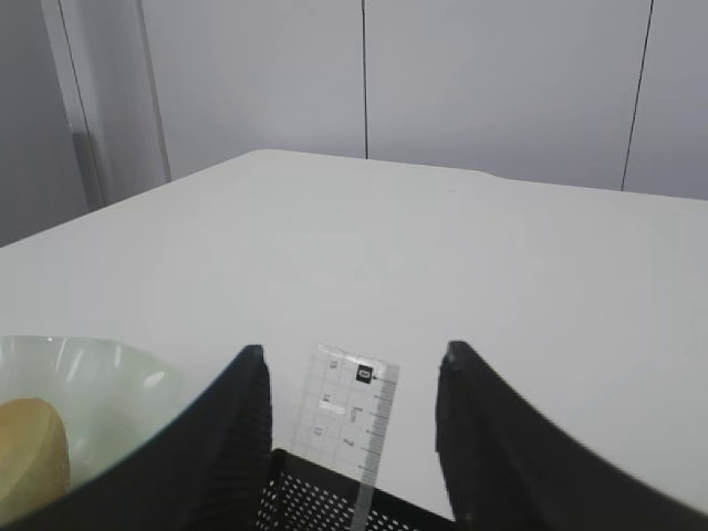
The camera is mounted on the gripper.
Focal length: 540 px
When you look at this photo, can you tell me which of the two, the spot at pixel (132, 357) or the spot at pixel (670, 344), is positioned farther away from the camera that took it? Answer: spot at pixel (670, 344)
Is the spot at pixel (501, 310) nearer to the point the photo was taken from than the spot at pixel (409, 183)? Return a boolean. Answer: True
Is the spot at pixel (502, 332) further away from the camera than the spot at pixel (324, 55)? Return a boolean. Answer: False
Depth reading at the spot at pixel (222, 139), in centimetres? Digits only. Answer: 109.6
